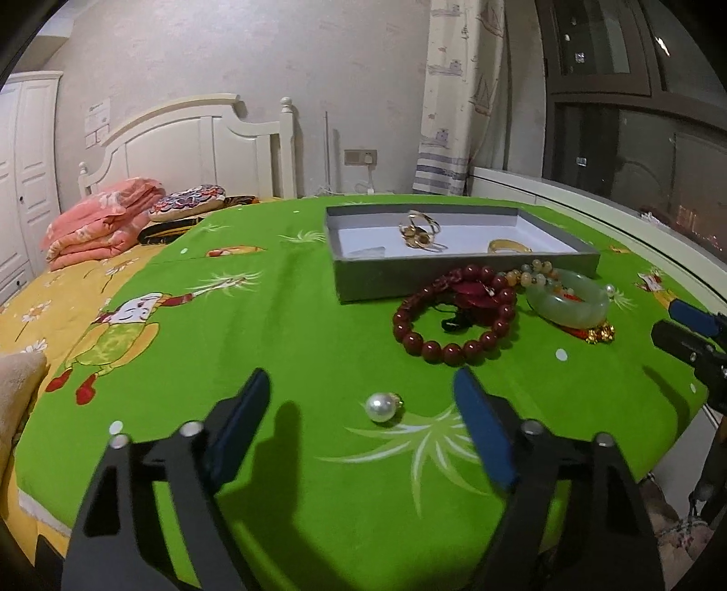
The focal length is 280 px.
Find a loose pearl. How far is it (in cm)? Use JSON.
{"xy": [380, 408], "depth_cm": 11.5}
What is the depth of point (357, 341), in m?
0.167
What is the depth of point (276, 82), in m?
1.089
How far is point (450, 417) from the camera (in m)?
0.118
